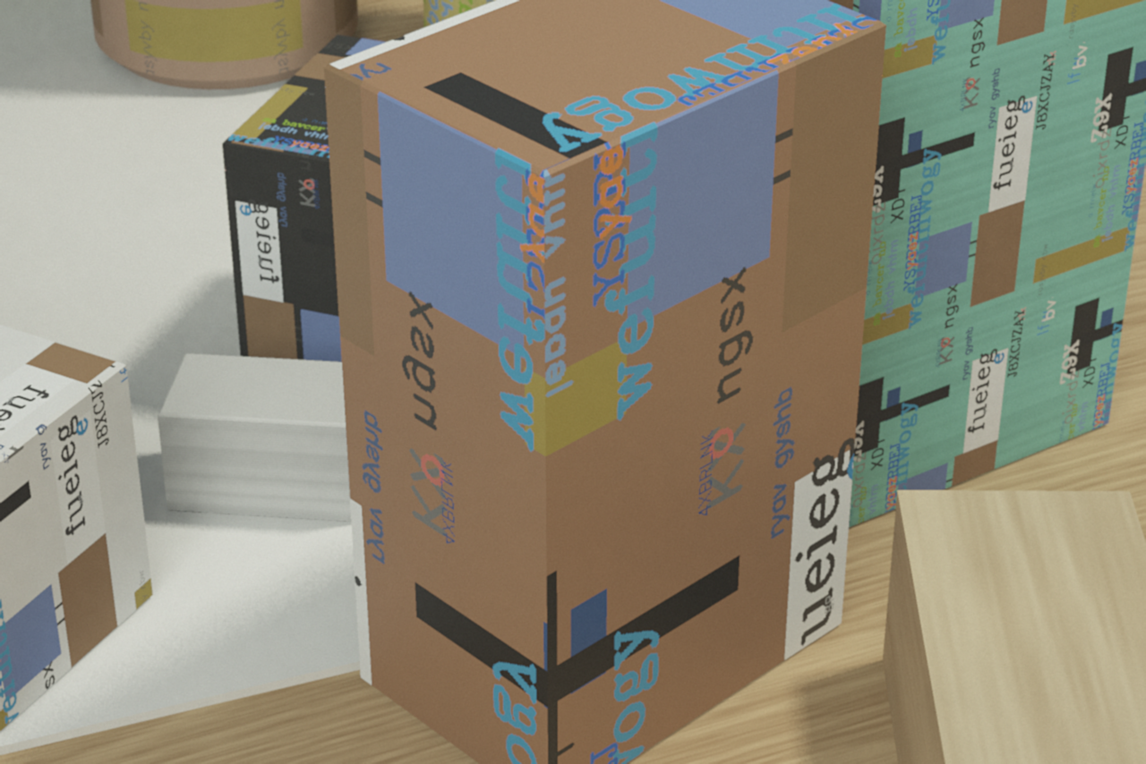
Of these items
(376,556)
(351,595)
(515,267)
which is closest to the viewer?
(515,267)

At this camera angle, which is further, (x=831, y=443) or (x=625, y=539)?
(x=831, y=443)

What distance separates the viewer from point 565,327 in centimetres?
45.0

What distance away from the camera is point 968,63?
0.542 meters

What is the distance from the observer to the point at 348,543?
0.586 metres

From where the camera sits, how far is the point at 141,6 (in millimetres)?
777

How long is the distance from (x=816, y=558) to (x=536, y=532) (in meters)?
0.094

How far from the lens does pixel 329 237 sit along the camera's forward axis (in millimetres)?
609

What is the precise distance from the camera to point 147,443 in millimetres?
622

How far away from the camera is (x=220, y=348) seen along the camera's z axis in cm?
66.0

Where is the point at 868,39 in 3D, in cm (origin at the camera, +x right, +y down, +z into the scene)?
(5.8, -6.7, 48.0)

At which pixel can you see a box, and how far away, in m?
(600,357), 0.461 m

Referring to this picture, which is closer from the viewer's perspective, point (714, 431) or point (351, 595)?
point (714, 431)

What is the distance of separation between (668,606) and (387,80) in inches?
5.02

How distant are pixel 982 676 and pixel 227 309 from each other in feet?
0.913

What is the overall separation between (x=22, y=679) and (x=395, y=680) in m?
0.080

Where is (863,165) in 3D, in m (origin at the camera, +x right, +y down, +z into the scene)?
(0.059, -0.044, 0.496)

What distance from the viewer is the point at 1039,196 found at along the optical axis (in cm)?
57.6
